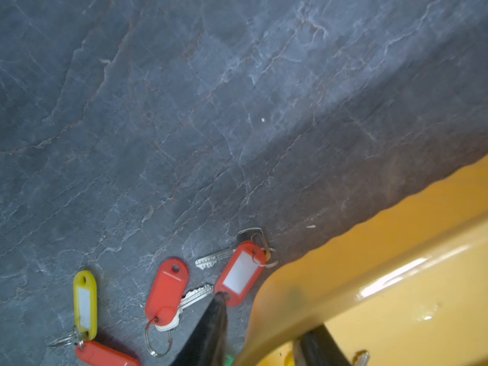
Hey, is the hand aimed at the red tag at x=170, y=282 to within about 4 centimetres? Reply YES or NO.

NO.

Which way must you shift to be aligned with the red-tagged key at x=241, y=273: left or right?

Left.

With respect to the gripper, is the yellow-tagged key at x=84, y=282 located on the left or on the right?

Left.

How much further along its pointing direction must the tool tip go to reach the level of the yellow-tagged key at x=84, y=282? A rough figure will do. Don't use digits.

Four centimetres.

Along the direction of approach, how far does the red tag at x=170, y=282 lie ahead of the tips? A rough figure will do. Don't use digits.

Four centimetres.

